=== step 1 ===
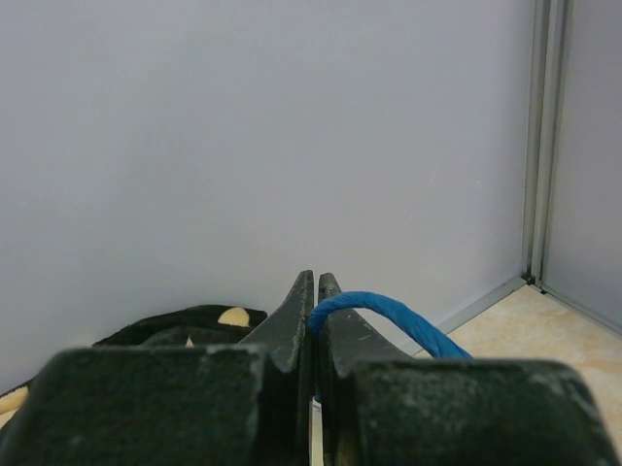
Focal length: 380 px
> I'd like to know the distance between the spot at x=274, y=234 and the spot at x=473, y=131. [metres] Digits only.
0.310
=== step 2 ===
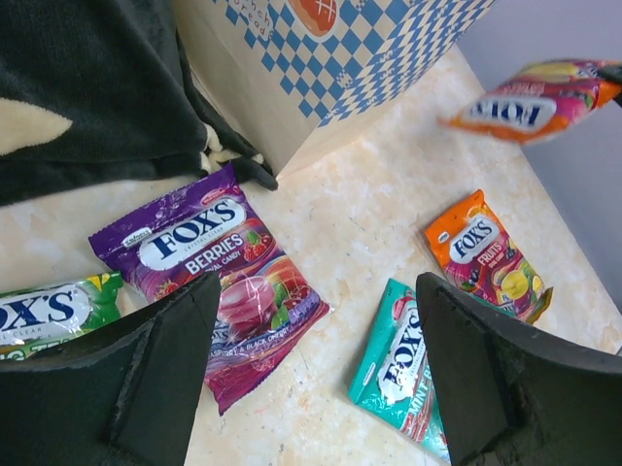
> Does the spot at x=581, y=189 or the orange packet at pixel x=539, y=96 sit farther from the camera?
spot at x=581, y=189
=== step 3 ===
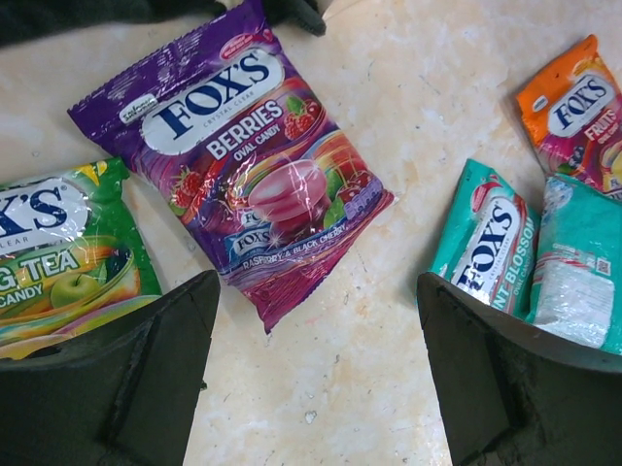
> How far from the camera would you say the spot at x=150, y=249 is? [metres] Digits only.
0.232
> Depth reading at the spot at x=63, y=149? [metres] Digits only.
0.217
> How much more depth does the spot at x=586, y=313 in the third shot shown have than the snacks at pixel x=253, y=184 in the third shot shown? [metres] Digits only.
0.051
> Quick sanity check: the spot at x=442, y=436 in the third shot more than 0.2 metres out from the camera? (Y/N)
Y
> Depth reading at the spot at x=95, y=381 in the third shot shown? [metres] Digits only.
0.069
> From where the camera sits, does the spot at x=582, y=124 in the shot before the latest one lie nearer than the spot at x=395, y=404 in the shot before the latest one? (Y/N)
N
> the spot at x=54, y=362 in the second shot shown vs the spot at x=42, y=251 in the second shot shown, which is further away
spot at x=42, y=251 in the second shot shown
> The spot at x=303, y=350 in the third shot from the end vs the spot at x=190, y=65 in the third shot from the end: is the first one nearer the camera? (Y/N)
Y
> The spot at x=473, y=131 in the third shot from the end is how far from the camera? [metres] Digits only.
0.521
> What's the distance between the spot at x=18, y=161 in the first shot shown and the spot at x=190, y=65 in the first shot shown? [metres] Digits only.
0.171
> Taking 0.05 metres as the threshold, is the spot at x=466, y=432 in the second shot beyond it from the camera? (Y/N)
Y
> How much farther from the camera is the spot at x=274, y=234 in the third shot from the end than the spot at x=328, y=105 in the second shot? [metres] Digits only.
0.175
